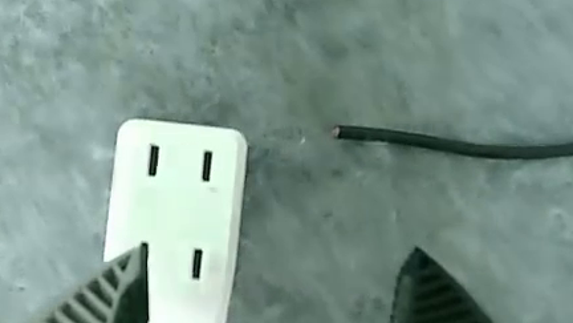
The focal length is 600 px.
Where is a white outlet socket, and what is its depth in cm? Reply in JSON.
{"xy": [177, 208], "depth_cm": 13.5}
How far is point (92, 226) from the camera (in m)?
0.155
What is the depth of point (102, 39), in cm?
15.4
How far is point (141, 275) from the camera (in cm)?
11.5
